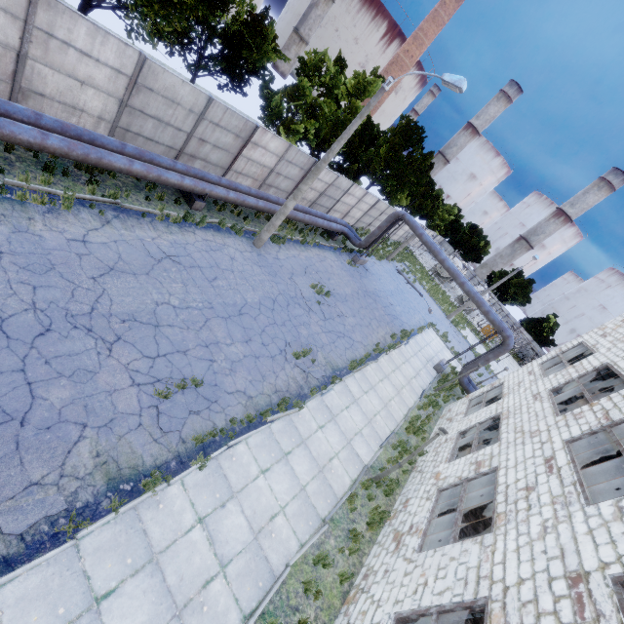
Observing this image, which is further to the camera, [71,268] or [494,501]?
[71,268]

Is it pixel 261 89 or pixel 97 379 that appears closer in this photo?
pixel 97 379

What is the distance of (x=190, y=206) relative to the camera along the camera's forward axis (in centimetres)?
1380

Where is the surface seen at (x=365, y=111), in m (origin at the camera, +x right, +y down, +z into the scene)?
(2.08, -7.83, 12.20)

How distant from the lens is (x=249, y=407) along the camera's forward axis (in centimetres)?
939

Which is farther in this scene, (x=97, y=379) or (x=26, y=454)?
(x=97, y=379)

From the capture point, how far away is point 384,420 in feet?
45.7

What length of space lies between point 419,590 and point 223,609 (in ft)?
13.1

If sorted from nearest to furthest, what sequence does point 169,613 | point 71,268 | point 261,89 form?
point 169,613 < point 71,268 < point 261,89

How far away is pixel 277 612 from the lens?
21.7ft

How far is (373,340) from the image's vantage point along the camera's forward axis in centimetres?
1842

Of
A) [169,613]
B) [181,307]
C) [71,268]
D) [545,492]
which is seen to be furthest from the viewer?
[181,307]

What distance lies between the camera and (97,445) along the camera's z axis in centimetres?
629

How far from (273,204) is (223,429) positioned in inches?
505

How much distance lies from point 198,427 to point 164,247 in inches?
260

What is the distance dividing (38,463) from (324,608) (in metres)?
6.90

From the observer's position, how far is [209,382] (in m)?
8.97

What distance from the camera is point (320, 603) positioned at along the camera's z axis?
731 cm

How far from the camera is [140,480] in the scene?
642 cm

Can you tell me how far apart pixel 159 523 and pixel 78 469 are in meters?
1.86

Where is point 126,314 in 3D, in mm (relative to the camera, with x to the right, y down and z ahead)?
(-5074, 67, 8523)

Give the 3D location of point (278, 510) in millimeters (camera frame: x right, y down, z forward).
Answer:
(-864, 5097, 8016)

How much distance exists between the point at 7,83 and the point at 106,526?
42.4 ft
